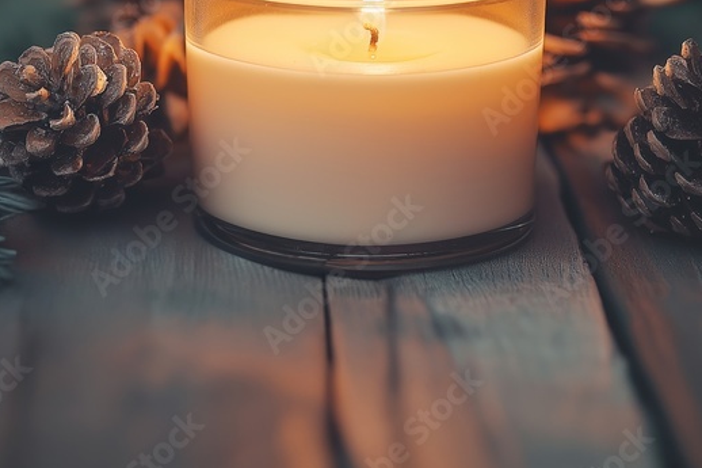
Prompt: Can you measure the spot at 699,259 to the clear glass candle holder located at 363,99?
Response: 3.4 in

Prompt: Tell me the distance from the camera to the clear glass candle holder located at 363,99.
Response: 16.0 in

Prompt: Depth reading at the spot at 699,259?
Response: 16.5 in

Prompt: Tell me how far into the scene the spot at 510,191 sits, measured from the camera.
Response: 16.6 in

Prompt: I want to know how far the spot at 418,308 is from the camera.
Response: 15.8 in

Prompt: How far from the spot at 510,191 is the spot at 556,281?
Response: 0.9 in

